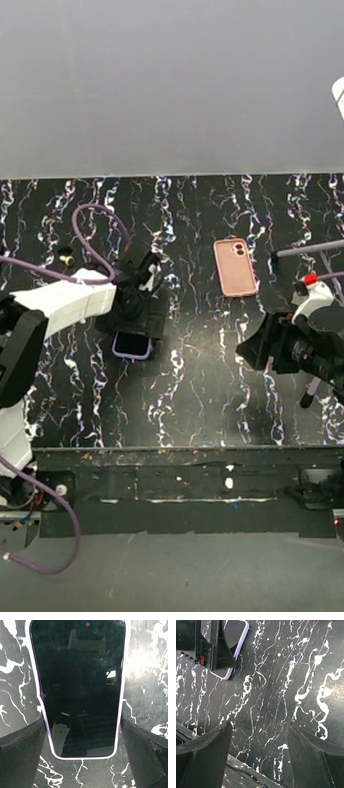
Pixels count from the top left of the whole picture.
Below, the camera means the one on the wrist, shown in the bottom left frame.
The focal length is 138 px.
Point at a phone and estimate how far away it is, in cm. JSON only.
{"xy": [81, 687], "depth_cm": 12.3}
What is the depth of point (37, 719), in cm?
14.8
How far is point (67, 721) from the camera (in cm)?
14.0
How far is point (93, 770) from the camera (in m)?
0.199
